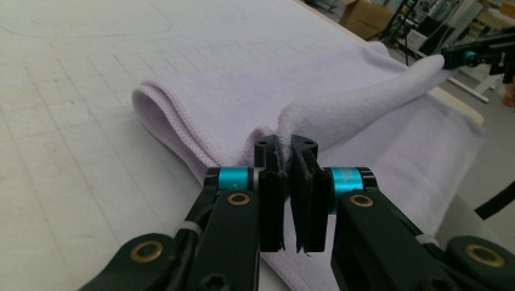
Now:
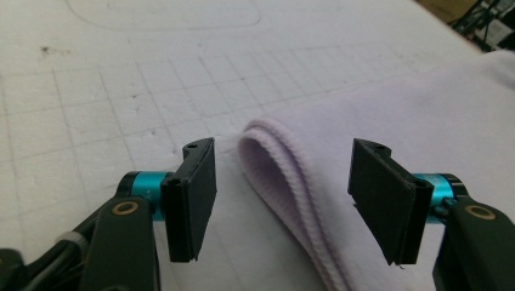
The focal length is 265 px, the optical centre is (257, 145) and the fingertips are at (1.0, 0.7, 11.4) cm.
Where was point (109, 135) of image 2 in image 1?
[34, 104]
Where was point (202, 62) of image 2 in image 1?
[115, 57]
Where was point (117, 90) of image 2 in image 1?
[40, 77]
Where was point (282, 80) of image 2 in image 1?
[185, 68]
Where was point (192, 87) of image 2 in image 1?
[106, 74]
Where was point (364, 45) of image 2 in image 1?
[263, 42]
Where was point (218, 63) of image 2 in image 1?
[129, 58]
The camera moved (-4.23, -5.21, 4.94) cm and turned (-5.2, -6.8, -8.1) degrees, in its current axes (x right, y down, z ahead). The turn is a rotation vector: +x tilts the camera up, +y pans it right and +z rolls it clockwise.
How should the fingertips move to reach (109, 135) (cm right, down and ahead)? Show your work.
In image 1: (34, 104)
Lens distortion: small
With the camera's turn undone = (34, 104) rotated by (5.2, 6.8, 8.1) degrees = (88, 56)
Disparity in y = 56 - 135 = -79 px
Pixels from centre = 56 - 145 = -89 px
Depth = (focal length * move down - pixels from centre * move ahead) / disparity = (265 * (-5.21) - (-89) * 4.94) / (-79) = (-1380.65 - (-439.66)) / (-79) = -940.99 / (-79) = 11.9 cm
Right of the camera = (x - centre x) * depth / focal length = (109 - 257) * 11.9 / 265 = -6.6 cm
Down from the camera = (y - centre y) * depth / focal length = (135 - 145) * 11.9 / 265 = -0.4 cm
From the fingertips = (right, down, depth) - fingertips = (-6.6, -0.4, 11.9) - (1.0, 0.7, 11.4) = (-7.6, -1.1, 0.5) cm
Between the fingers? no
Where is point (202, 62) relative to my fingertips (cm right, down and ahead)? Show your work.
In image 1: (115, 57)
Lens distortion: small
With the camera's turn undone = (115, 57) rotated by (5.2, 6.8, 8.1) degrees = (164, 18)
Disparity in y = 18 - 62 = -44 px
Pixels from centre = 18 - 145 = -127 px
Depth = (focal length * move down - pixels from centre * move ahead) / disparity = (265 * (-5.21) - (-127) * 4.94) / (-44) = (-1380.65 - (-627.38)) / (-44) = -753.27 / (-44) = 17.1 cm
Right of the camera = (x - centre x) * depth / focal length = (202 - 257) * 17.1 / 265 = -3.5 cm
Down from the camera = (y - centre y) * depth / focal length = (62 - 145) * 17.1 / 265 = -5.4 cm
From the fingertips = (right, down, depth) - fingertips = (-3.5, -5.4, 17.1) - (1.0, 0.7, 11.4) = (-4.5, -6.1, 5.7) cm
Between the fingers? no
